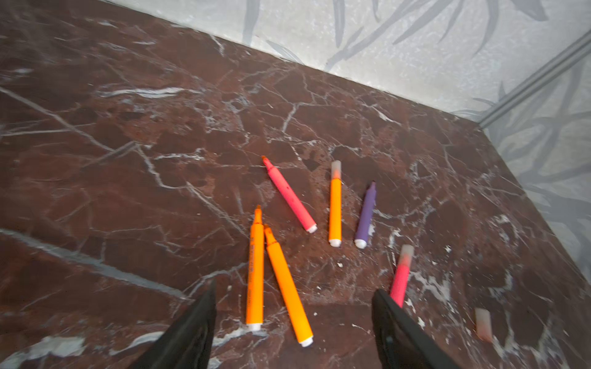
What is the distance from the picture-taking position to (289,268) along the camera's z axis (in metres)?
0.243

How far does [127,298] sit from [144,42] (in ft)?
1.191

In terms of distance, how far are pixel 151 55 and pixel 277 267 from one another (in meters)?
0.365

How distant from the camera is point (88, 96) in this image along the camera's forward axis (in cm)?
26.2

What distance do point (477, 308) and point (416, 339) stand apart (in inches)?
14.11

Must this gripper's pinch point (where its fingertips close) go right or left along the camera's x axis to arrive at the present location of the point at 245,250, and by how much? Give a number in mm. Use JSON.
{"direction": "left", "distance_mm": 55}

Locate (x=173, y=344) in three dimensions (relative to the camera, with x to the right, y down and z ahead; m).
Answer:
(-0.038, 0.047, 0.064)

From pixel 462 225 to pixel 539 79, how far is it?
55.7 cm

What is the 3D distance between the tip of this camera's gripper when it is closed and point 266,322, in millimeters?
143

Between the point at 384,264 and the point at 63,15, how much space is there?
23.02 inches

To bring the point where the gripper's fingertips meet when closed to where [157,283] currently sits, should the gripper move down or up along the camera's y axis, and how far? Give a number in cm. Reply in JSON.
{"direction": "down", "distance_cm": 3.8}

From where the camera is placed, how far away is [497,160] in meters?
0.598

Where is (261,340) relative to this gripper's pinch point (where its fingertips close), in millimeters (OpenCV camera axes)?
(-31, 91, 107)

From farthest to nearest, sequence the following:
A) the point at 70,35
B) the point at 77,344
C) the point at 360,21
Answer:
the point at 360,21, the point at 70,35, the point at 77,344

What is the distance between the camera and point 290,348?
20.5 cm

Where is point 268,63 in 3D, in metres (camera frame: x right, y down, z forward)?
(-0.055, -0.233, 0.432)

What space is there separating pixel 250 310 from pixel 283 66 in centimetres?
42.6

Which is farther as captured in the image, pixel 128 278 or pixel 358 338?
pixel 358 338

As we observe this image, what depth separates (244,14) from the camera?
426 millimetres

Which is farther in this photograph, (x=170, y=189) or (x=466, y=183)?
(x=466, y=183)

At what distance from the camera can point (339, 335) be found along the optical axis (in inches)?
8.97

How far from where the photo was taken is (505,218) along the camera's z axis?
46.3 cm

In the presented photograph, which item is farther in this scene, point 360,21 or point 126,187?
point 360,21

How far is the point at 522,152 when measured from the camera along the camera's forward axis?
2.070 ft

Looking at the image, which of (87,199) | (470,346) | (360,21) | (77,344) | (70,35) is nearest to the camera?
(77,344)

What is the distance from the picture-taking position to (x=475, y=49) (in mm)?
534

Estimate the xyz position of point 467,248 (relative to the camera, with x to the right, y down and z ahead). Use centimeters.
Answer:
(31.0, 10.8, 37.1)
